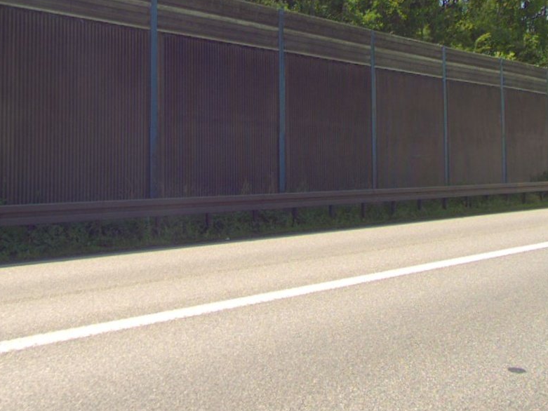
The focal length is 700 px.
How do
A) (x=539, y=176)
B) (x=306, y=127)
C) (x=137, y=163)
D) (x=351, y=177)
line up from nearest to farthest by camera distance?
(x=137, y=163) < (x=306, y=127) < (x=351, y=177) < (x=539, y=176)

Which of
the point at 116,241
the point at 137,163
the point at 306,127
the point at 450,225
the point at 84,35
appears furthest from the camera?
the point at 306,127

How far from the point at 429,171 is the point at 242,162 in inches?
321

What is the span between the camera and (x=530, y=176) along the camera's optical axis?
1072 inches

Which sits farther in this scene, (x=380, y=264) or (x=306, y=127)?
(x=306, y=127)

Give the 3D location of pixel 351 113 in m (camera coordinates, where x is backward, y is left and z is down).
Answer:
(-19.13, -2.03, -2.39)

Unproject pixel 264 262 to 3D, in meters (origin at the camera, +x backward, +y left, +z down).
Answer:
(-9.96, 0.15, 0.77)

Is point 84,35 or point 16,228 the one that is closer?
point 16,228

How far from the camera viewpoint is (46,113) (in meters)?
12.1

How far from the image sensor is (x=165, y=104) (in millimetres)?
14159

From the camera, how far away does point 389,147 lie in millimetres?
20502

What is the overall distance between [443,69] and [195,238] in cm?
1314

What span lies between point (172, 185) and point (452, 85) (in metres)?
12.2

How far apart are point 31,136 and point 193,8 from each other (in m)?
4.91

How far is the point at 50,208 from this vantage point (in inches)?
419

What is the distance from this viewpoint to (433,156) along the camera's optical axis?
22.3 metres

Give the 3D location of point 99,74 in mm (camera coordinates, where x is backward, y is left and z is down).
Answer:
(-12883, 3328, -2403)

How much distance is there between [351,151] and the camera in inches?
753

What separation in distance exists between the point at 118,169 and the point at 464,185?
11.0 m

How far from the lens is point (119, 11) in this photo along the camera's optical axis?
13.2 metres

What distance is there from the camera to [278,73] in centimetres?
1683

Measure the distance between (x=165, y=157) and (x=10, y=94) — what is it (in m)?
3.67
